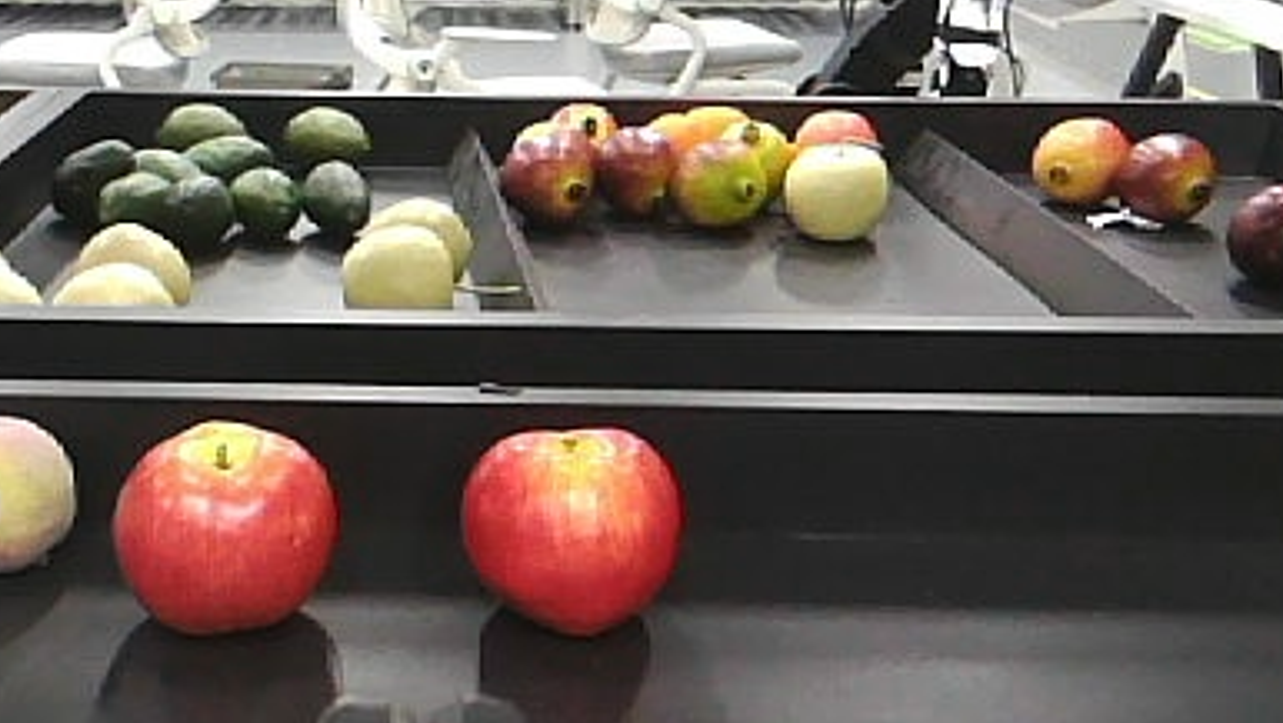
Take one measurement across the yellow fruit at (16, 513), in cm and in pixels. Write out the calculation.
Real size ≈ 7.2 cm
Edge pixels: (10, 419), (21, 568)
Apparent size = √((21 − 10)² + (568 − 419)²) = 149 px
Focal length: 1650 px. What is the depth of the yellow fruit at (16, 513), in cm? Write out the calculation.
Distance from the camera = focal length × real size / apparent size = 1650 × 7.2 / 149 = 79.7 cm
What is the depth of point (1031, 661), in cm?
71.4
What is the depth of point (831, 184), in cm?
130.9
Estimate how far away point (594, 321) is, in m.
0.922
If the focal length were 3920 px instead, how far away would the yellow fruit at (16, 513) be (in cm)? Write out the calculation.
Distance from the camera = focal length × real size / apparent size = 3920 × 7.2 / 149 = 189.4 cm
